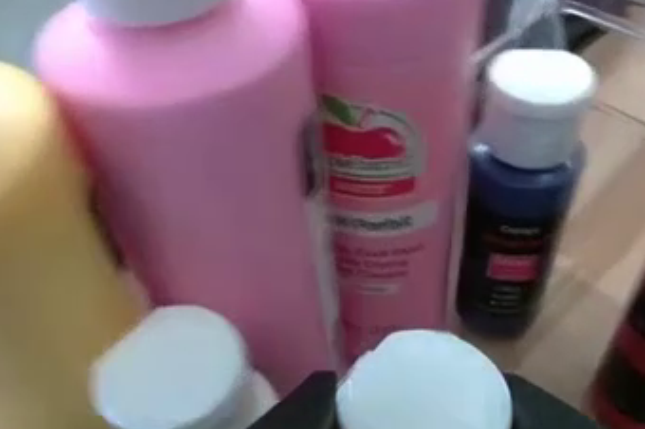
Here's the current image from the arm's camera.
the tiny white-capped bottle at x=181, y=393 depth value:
4.1 in.
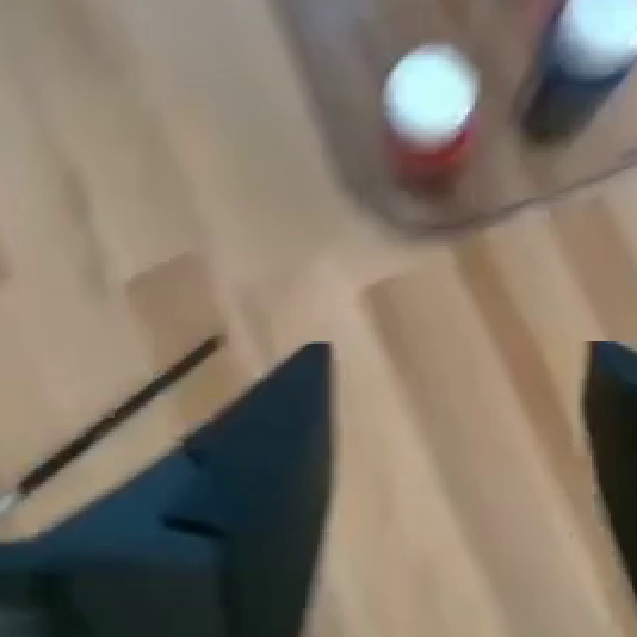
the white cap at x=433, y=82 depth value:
9.3 in.
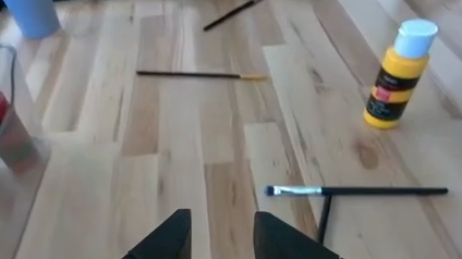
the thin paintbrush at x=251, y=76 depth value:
16.5 in.
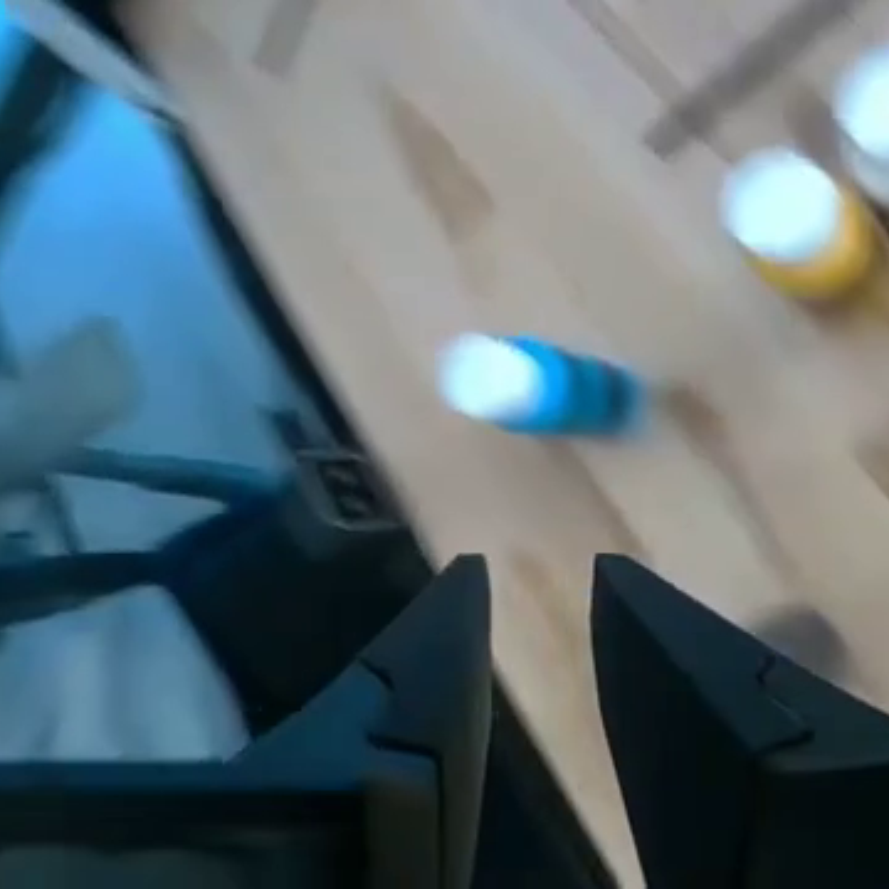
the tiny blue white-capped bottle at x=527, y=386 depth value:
10.6 in.
